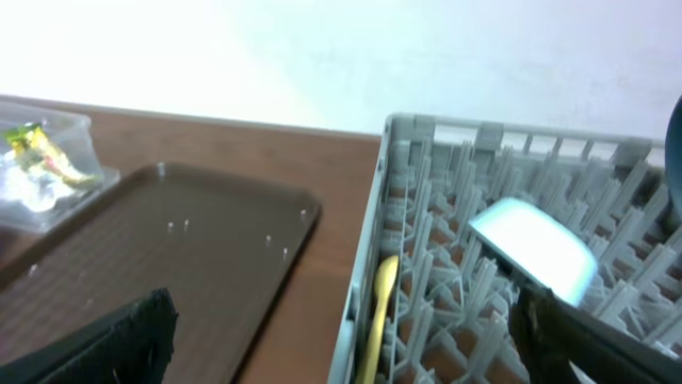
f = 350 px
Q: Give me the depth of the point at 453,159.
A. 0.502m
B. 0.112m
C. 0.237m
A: A
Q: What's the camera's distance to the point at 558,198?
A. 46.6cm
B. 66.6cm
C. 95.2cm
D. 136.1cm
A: A
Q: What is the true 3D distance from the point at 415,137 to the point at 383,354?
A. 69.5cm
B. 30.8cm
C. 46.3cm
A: B
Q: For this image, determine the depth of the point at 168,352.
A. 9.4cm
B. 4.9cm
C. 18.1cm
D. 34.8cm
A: A
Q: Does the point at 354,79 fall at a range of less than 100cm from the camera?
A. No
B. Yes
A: B
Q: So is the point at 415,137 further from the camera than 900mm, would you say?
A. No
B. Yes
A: A
